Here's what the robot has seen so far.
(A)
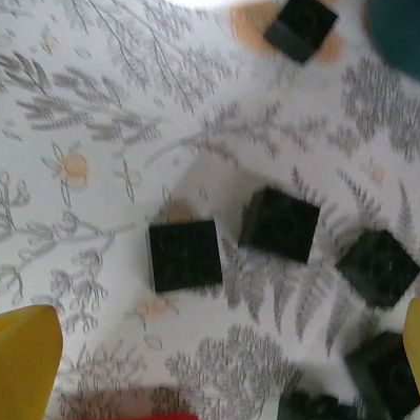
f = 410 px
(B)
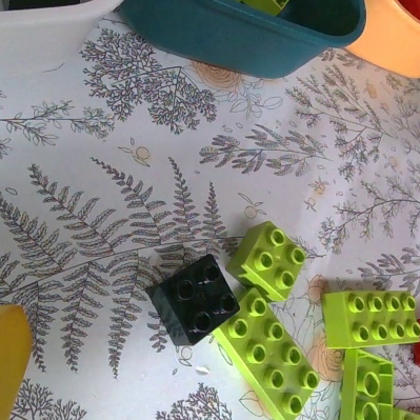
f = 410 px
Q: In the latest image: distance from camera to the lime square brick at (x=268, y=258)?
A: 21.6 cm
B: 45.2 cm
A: A
